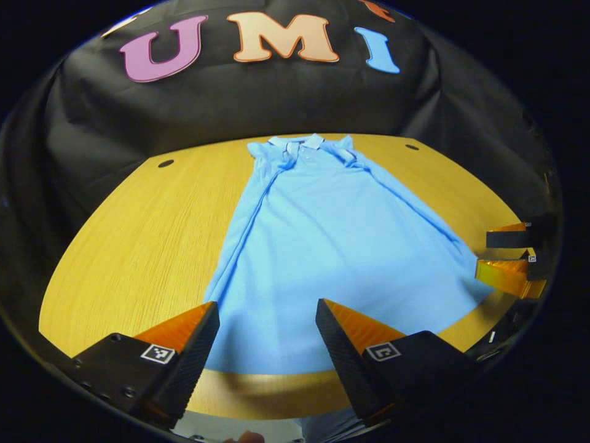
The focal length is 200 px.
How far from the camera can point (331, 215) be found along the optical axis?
268 mm

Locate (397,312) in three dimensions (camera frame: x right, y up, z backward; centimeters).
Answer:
(10.7, -10.0, -15.8)

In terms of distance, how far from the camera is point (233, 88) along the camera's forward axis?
0.444 meters

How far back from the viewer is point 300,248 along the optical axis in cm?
22.2

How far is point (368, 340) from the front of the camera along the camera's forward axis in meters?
0.083

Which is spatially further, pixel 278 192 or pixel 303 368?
pixel 278 192

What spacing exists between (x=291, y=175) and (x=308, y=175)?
32mm

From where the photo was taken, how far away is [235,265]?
7.95 inches

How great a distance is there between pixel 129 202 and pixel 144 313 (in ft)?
0.995

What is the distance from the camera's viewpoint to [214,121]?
20.26 inches

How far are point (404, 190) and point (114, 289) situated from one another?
1.564 ft

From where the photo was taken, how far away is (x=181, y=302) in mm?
160

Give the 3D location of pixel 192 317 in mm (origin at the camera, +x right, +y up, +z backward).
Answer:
(-67, -74, -105)

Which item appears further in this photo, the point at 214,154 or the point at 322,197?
the point at 214,154

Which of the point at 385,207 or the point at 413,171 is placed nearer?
the point at 385,207

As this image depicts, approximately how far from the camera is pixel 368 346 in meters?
0.077

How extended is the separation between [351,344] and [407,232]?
0.207 meters
